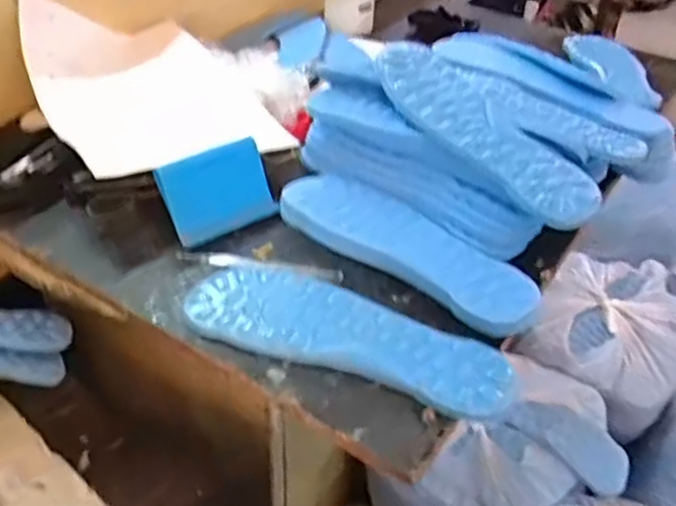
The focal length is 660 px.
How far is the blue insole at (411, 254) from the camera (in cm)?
56.9
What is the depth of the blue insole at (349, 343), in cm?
50.1
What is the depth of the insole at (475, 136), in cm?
58.2
